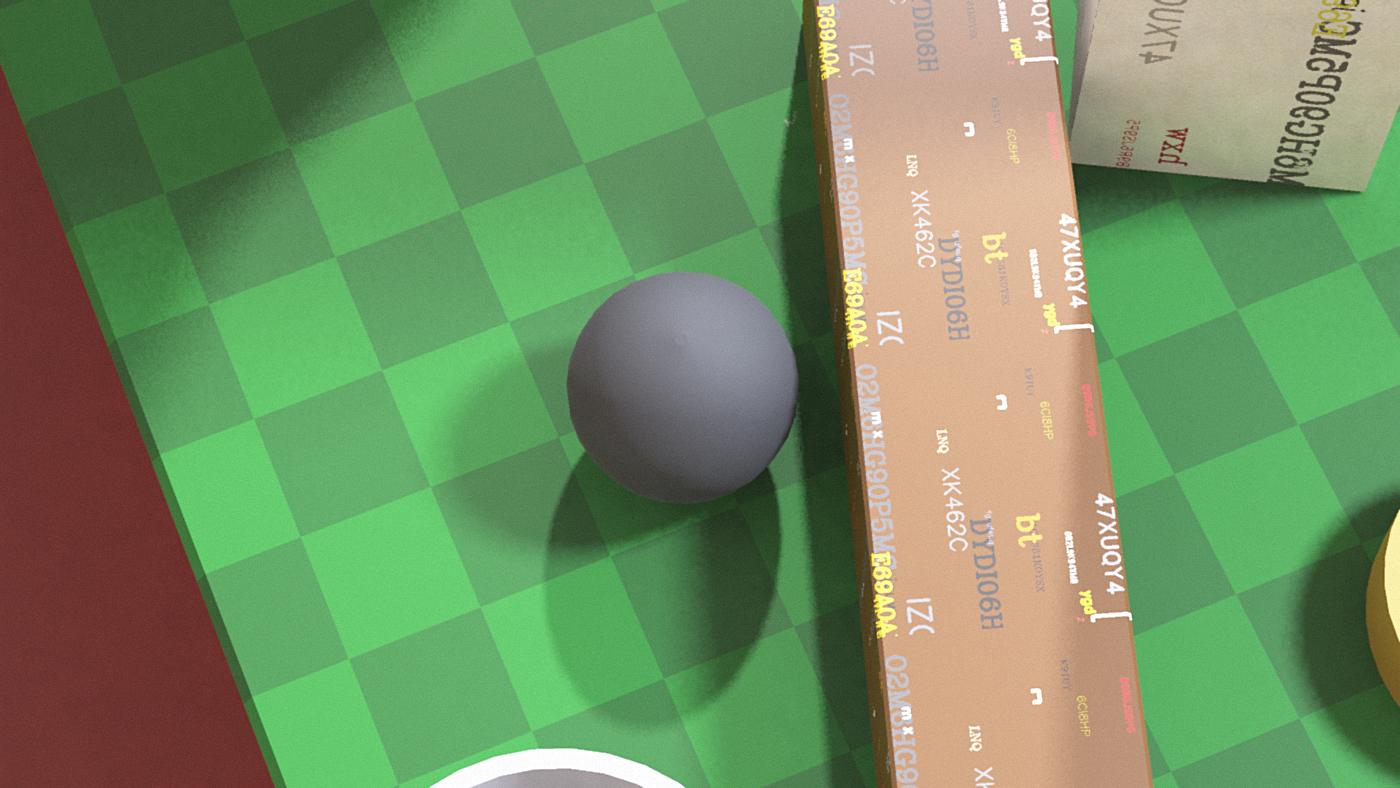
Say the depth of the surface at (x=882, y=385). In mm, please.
The camera is separated from the surface at (x=882, y=385) by 585 mm.
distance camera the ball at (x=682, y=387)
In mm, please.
The depth of the ball at (x=682, y=387) is 582 mm.
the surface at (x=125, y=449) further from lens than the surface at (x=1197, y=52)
yes
